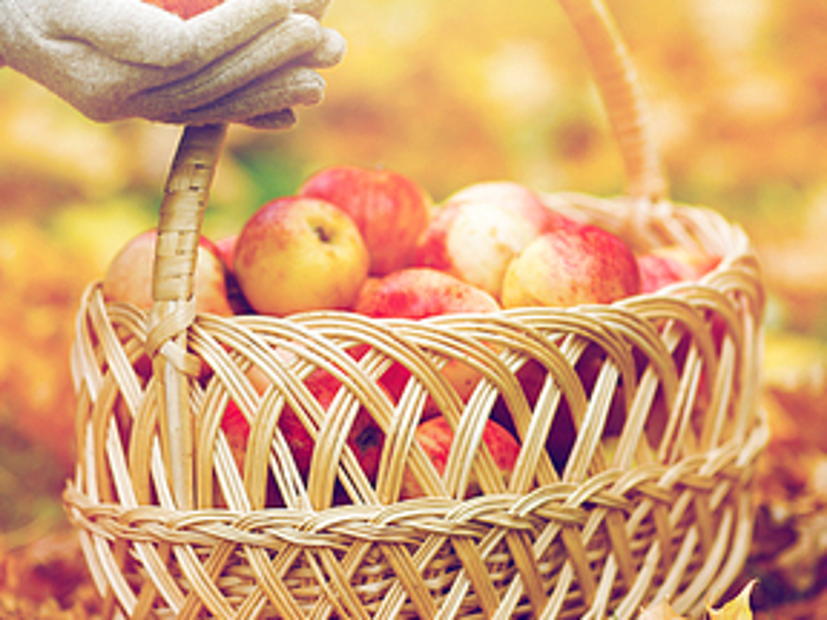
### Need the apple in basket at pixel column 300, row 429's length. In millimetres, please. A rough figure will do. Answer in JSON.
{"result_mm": 78}

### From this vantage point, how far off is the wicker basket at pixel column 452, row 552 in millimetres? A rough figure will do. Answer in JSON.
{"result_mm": 598}

